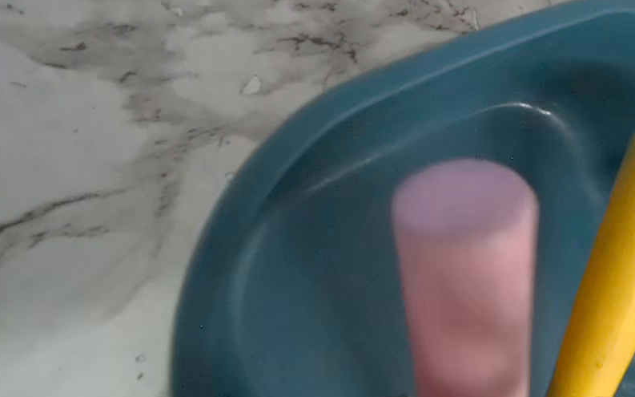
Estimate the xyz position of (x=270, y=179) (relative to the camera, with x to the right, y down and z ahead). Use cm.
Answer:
(-0.7, -0.3, 9.9)

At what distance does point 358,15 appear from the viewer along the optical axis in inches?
6.81

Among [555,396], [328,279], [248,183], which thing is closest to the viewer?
[248,183]

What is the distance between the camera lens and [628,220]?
124 mm

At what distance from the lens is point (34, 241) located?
15.1cm

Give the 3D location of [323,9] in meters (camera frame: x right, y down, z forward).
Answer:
(0.002, -0.055, 0.170)

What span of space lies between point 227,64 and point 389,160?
0.052 meters

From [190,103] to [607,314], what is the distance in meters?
0.122

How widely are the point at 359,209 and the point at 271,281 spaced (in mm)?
30

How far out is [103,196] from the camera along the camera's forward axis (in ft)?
0.508

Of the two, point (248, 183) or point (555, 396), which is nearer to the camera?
point (248, 183)

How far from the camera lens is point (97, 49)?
155 mm

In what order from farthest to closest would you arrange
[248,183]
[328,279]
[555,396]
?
1. [328,279]
2. [555,396]
3. [248,183]

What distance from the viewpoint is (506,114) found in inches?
7.04

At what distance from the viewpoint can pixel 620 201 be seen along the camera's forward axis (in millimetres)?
126

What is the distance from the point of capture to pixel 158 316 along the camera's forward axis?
15.7 centimetres

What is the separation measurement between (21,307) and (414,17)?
0.124 m

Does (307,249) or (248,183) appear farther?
(307,249)

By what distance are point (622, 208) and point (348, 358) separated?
0.286 ft

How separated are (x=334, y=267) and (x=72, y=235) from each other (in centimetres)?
6.2

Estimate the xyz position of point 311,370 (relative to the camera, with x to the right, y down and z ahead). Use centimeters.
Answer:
(0.1, 4.4, 16.4)

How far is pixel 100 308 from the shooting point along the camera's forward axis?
0.154m

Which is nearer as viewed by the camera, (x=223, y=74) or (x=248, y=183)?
(x=248, y=183)
